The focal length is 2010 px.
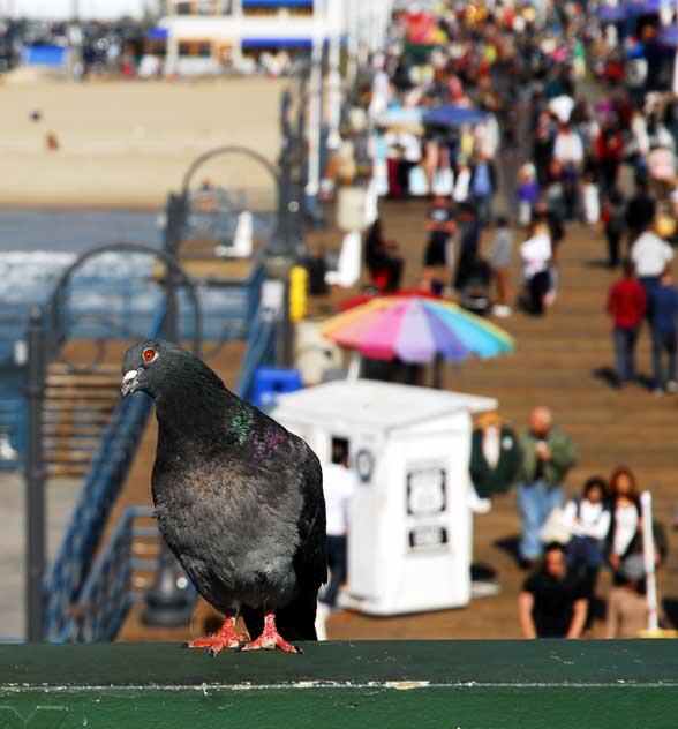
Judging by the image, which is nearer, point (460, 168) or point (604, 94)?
point (460, 168)

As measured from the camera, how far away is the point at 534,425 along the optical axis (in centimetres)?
1750

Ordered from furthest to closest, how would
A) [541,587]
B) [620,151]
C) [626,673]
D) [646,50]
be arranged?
[646,50] → [620,151] → [541,587] → [626,673]

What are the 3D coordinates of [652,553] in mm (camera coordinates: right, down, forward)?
(2215, 1334, 14203)

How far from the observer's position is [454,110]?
39.8 meters

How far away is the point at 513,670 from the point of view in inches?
118

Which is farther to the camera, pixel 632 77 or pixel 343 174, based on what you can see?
pixel 632 77

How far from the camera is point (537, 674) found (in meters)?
2.99

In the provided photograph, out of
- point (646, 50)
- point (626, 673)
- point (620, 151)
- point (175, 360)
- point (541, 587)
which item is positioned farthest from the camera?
point (646, 50)

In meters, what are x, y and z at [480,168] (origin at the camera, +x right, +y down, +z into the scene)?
(2.31, -3.20, 32.84)

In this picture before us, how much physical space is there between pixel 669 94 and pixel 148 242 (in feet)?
112

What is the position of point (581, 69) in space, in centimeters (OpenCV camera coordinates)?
(660, -802, 5462)

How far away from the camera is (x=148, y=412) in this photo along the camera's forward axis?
24359 millimetres

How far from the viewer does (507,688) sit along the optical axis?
115 inches

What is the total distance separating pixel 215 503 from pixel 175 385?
1.13 ft

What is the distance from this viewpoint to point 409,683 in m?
2.93

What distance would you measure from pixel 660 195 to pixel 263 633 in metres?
29.5

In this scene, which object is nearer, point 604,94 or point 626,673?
point 626,673

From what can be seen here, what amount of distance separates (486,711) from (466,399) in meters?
13.0

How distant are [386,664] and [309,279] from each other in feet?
82.6

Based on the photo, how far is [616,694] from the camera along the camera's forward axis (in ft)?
9.61

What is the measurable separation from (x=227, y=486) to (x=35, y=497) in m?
11.5

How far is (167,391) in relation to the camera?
166 inches
